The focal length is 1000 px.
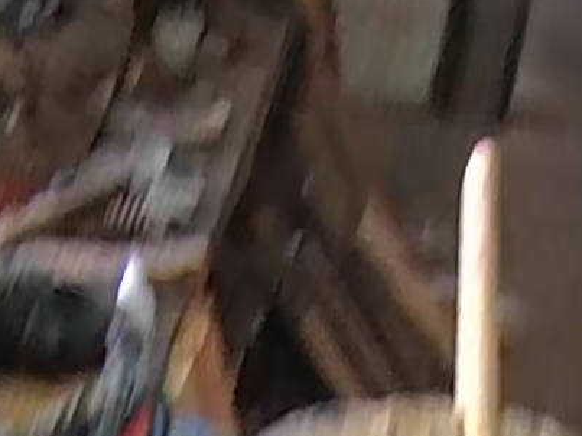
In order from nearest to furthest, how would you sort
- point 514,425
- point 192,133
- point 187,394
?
point 514,425 → point 187,394 → point 192,133

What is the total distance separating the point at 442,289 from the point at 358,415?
1.484 metres

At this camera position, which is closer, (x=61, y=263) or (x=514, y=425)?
(x=514, y=425)

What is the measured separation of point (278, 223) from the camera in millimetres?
1823

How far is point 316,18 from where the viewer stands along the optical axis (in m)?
1.695

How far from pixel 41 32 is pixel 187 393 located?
1.785ft

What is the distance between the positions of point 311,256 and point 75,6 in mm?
707

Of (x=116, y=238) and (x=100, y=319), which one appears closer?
(x=100, y=319)

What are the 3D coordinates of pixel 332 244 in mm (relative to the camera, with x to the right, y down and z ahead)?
(77, 49, 1828)

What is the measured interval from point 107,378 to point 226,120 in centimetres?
85.2

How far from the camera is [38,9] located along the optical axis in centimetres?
123.0

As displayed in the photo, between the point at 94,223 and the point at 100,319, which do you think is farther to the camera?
the point at 94,223

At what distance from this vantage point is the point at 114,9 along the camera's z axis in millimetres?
1330

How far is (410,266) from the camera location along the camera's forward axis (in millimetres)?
1924

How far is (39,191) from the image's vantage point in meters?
1.121

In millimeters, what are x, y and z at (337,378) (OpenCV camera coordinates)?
(86, 297, 1835)

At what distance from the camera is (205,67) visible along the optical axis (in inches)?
62.57

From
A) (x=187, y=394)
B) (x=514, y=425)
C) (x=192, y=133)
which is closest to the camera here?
(x=514, y=425)

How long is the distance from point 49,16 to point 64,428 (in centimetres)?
89.9

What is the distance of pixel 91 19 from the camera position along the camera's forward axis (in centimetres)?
133.5

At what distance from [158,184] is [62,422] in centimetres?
74.7

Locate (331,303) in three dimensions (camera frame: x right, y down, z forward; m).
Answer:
(0.073, 0.155, 1.798)

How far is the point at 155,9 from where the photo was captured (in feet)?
4.404
